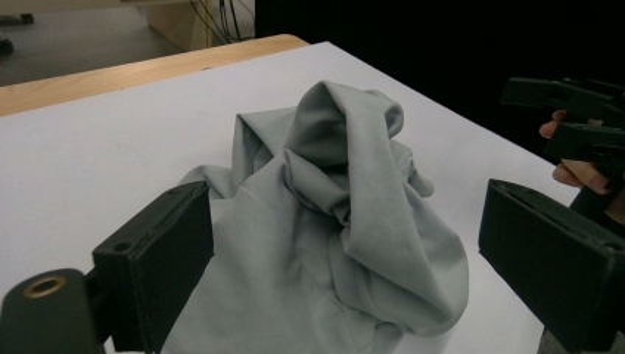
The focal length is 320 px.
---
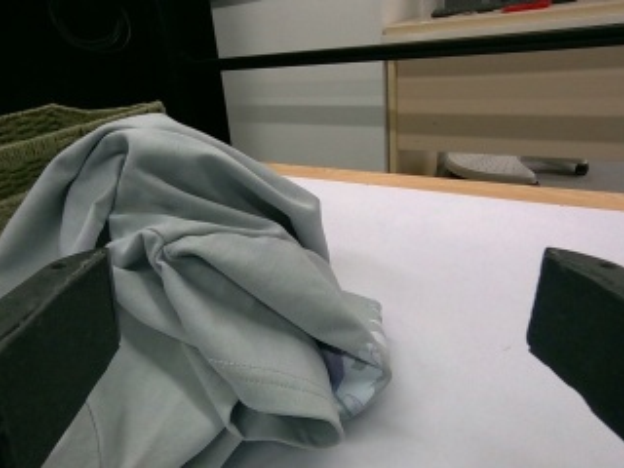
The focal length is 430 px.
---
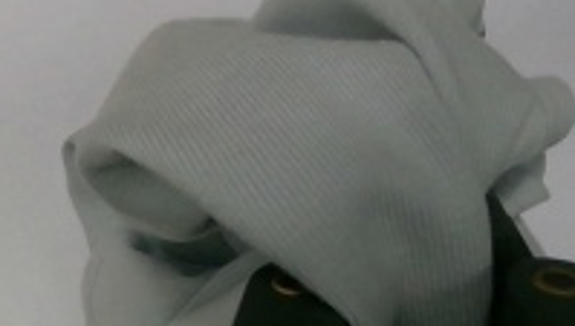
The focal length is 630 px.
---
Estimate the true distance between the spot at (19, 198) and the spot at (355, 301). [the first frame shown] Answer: about 11.3 inches
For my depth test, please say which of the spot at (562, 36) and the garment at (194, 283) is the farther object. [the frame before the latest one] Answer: the spot at (562, 36)
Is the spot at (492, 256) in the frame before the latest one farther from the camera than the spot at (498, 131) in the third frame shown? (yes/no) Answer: yes
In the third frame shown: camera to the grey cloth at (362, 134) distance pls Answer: about 3.1 inches
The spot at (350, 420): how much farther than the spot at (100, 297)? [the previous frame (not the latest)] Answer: about 5.4 inches
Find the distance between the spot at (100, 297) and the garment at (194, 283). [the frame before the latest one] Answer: about 4.2 inches
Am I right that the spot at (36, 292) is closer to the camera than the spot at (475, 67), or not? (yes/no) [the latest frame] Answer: no
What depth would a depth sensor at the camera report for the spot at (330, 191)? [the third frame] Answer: about 3.0 inches
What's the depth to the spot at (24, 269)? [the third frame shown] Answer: about 12.7 inches
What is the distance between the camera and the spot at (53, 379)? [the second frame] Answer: about 2.6 inches
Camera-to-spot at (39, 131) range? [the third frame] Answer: about 13.0 inches
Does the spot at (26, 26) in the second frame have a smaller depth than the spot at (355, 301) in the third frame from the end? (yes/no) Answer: no
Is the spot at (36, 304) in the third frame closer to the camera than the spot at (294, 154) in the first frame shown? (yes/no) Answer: no
